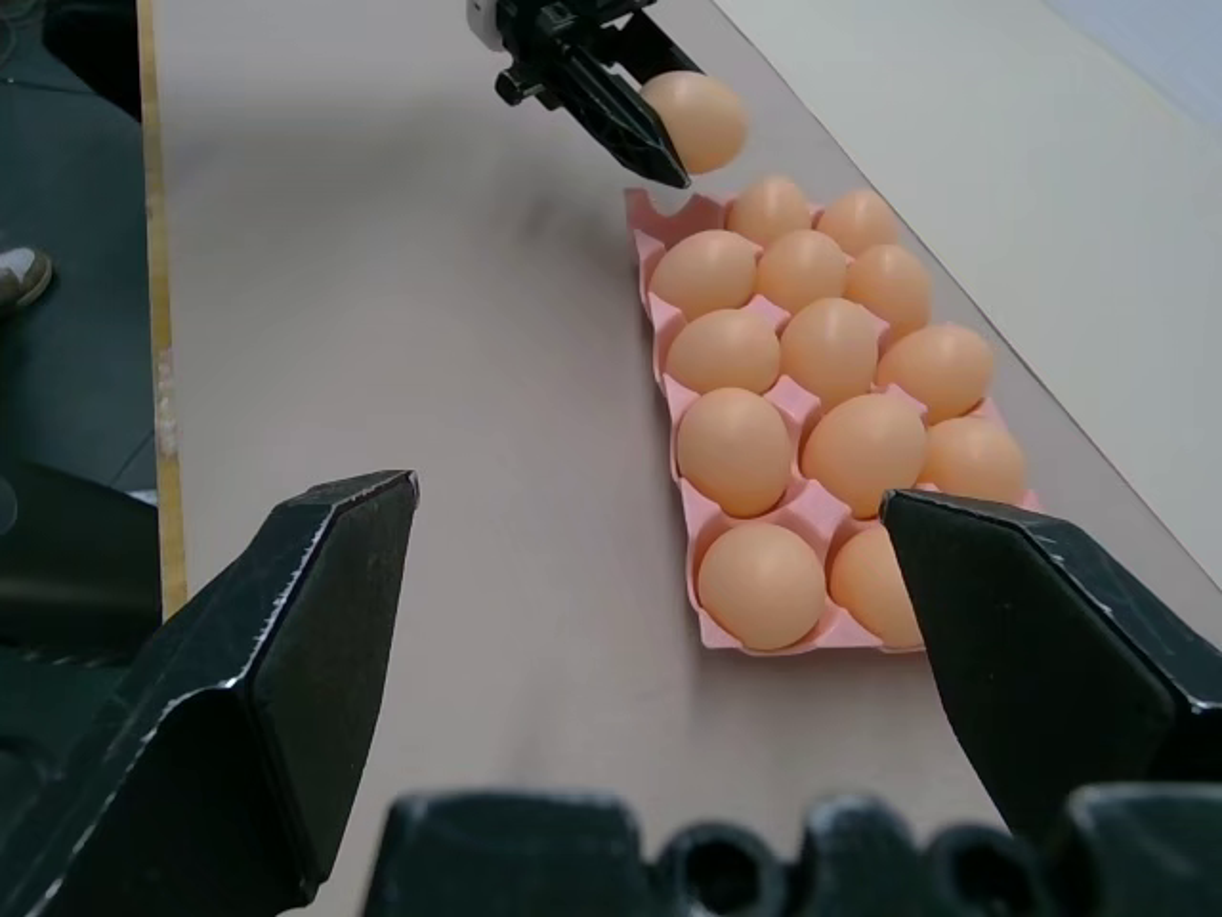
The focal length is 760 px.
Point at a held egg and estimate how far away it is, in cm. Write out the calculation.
Pixel: (695, 121)
Edges: (669, 73), (729, 161)
Size in pixels = sqrt((729 - 669)**2 + (161 - 73)**2) = 107 px
Physical size ~ 4.6 cm
Distance = focal length * physical size / size in pixels = 760 * 4.6 / 107 = 32.7 cm
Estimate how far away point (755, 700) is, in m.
0.242
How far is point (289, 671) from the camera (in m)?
0.061
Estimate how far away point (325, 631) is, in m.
0.068
